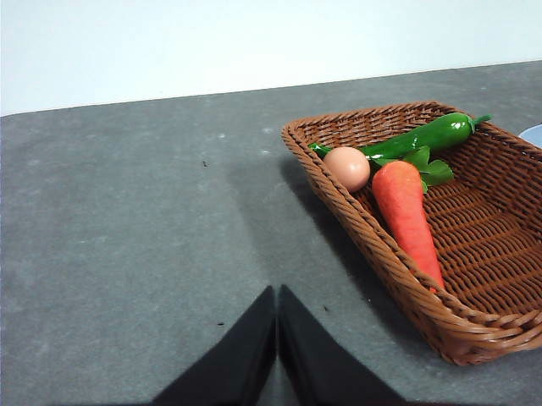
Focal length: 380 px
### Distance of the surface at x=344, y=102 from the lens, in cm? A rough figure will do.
64 cm.

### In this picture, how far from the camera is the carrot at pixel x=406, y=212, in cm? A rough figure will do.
29 cm.

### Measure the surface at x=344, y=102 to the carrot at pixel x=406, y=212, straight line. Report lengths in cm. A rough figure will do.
39 cm.

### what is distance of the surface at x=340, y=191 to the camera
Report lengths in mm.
284 mm.

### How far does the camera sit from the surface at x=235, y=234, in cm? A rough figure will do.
35 cm.

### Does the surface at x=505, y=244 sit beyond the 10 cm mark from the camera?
Yes.

